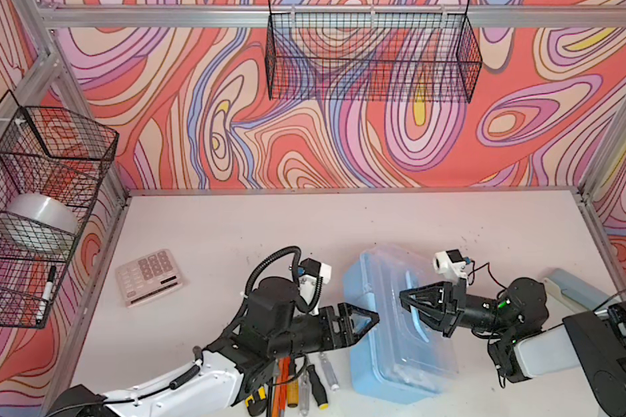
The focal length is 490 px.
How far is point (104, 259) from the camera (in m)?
1.160
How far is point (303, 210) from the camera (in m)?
1.270
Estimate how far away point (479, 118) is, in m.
1.139
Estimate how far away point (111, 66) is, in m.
1.011
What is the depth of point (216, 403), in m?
0.597
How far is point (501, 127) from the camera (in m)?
1.148
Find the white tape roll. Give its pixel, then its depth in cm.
(45, 227), 71.3 cm
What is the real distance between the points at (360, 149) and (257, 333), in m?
0.656
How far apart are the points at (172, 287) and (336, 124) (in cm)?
51.8
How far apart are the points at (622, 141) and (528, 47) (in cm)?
35.1
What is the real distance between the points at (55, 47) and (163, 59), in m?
0.198
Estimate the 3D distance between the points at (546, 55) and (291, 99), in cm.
54.8
